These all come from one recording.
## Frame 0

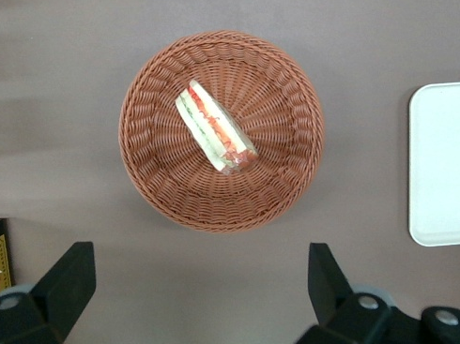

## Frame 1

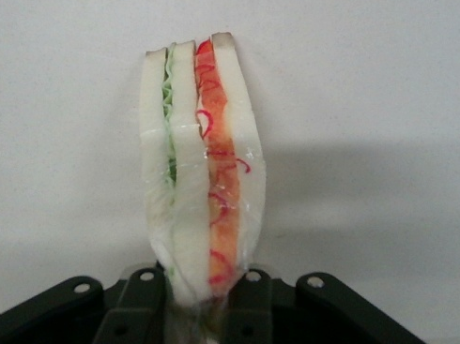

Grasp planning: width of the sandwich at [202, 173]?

approx. 0.047 m

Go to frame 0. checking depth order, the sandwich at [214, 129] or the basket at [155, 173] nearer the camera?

the sandwich

